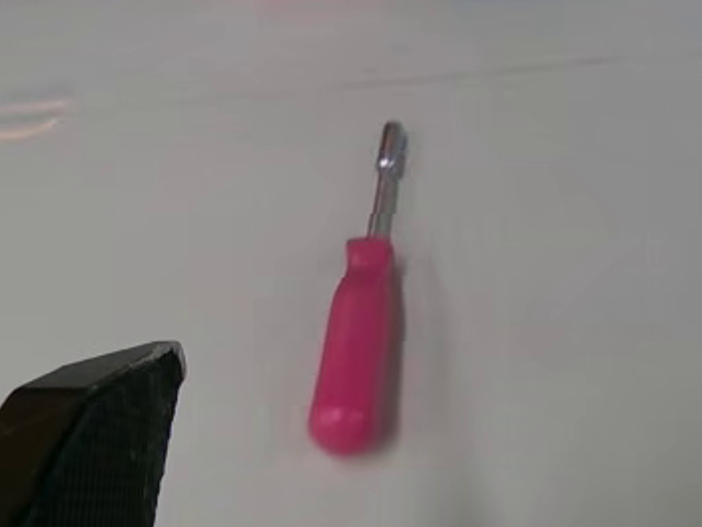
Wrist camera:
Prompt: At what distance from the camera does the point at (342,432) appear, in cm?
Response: ~22.2 cm

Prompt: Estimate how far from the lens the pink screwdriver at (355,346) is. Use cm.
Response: ~24.0 cm

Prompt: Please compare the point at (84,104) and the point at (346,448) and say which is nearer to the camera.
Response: the point at (346,448)

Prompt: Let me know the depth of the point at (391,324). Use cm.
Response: ~26.5 cm

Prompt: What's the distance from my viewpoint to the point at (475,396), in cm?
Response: ~24.0 cm

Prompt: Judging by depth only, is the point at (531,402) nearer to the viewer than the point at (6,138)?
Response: yes

